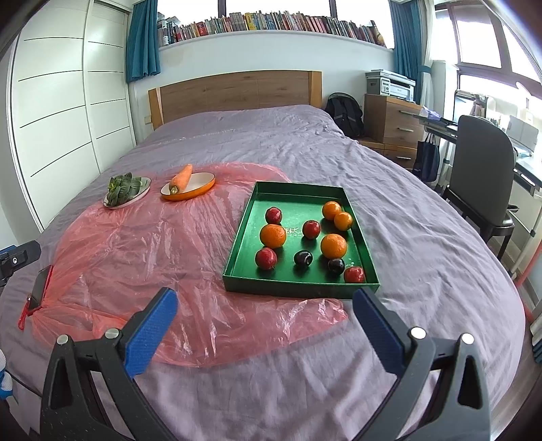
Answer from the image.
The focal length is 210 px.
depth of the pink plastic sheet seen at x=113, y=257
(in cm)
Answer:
35
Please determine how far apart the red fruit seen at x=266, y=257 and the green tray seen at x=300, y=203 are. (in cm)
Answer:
22
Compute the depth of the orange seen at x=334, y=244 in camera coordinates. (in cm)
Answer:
32
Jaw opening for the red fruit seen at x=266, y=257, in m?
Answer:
0.03
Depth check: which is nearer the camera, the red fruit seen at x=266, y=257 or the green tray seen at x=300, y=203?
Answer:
red fruit
